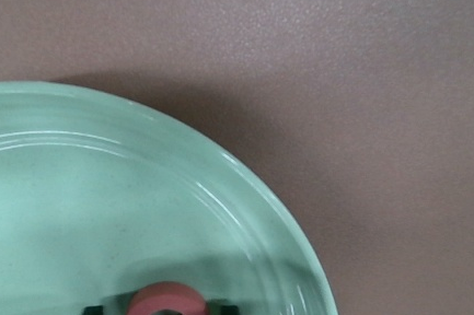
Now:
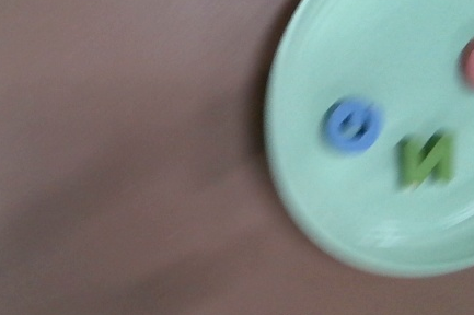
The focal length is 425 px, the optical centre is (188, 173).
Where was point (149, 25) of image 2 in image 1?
out of view
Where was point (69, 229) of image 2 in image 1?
out of view
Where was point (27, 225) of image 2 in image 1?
out of view
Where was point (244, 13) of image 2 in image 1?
out of view
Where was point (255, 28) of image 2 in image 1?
out of view
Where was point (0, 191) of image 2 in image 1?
out of view
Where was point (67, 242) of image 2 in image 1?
out of view
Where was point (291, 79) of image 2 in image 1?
out of view
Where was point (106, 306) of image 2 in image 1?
out of view
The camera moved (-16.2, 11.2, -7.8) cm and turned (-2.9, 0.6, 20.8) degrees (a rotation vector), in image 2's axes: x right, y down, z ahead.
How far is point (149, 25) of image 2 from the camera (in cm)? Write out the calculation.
Same point in image 1: out of view, so can't triangulate
Depth by eye ≈ 22.6 cm
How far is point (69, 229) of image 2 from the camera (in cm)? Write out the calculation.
Same point in image 1: out of view, so can't triangulate
Depth by eye ≈ 25.3 cm
